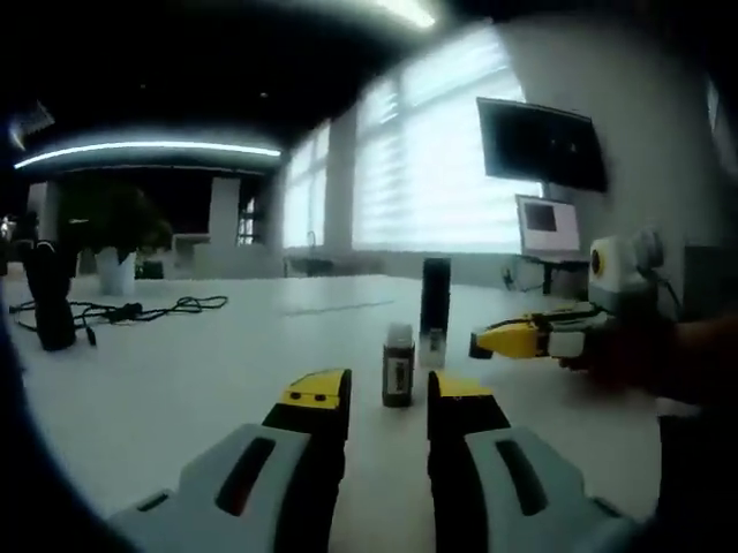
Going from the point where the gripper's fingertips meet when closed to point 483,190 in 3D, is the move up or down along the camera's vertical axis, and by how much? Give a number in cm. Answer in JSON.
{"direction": "up", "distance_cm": 51.4}

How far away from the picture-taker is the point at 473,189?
4.508 ft

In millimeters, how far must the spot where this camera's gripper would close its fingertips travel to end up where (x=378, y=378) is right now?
154

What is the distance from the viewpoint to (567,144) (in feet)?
2.37

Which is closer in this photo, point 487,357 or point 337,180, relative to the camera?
point 487,357

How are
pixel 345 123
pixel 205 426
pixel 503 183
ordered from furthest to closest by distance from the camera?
pixel 345 123
pixel 503 183
pixel 205 426

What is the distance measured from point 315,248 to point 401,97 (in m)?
1.96

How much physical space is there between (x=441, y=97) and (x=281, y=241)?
3176mm

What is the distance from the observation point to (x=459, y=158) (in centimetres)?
143.1

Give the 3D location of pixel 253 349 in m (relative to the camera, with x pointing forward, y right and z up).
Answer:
(0.324, -0.190, -0.124)

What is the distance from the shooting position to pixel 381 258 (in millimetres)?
2059

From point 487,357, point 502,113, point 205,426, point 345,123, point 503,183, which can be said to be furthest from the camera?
point 345,123

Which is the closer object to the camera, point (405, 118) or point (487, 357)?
point (487, 357)

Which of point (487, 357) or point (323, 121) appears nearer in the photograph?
point (487, 357)

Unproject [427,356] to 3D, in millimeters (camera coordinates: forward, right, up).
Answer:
(258, 55, -99)

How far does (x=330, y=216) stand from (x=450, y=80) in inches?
73.20

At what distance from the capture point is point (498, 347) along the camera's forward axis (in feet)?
0.62

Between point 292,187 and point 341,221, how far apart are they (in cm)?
160.4

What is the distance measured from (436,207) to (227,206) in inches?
161.99

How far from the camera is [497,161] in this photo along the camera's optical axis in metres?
0.82

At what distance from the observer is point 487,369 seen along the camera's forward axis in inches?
10.26

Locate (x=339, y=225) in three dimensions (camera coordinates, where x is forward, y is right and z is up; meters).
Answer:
(2.521, -0.401, 0.450)

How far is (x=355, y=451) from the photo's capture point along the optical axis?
5.44 inches

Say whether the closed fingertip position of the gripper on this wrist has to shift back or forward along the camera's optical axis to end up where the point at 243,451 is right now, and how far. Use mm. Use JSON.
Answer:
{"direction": "back", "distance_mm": 76}

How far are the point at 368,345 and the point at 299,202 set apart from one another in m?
3.29

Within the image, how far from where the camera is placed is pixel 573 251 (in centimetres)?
84.6

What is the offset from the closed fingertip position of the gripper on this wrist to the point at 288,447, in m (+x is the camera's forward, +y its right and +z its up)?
(-0.069, -0.024, -0.003)
